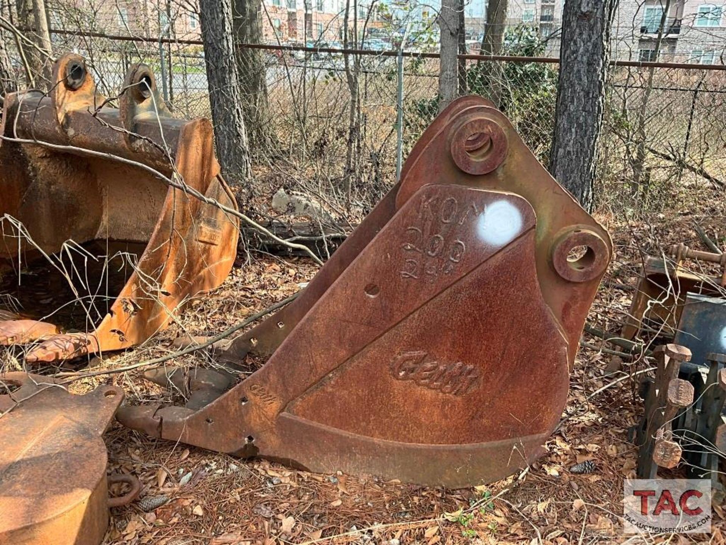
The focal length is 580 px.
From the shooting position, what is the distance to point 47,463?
2.12 metres

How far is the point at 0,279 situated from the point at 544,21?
11.4 metres

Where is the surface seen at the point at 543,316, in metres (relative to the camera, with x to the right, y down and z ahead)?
(0.69, 0.17, 2.22)

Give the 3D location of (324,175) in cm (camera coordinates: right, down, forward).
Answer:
(-41, -104, 627)

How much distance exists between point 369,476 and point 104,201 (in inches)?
137

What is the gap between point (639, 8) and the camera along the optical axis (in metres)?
6.74

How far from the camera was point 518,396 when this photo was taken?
234 centimetres

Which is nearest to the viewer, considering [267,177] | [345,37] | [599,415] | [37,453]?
[37,453]

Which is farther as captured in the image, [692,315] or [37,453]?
[692,315]

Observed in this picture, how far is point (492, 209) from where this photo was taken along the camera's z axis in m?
2.11

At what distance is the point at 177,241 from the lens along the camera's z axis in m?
3.62

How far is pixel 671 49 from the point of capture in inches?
353

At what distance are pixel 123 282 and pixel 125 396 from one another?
5.89ft

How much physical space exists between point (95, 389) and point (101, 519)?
2.23ft

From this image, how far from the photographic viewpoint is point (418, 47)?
9.49 meters

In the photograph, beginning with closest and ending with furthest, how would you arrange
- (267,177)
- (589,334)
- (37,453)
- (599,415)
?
(37,453) → (599,415) → (589,334) → (267,177)

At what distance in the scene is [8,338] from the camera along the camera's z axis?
306 cm

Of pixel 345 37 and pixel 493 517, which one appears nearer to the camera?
pixel 493 517

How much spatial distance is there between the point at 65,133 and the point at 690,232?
18.5 ft

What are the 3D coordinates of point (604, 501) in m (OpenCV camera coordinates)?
(1.03, 0.98, 2.47)

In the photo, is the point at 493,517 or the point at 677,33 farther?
the point at 677,33

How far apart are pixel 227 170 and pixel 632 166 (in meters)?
4.63

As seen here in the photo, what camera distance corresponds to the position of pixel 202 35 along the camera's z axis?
6.48m
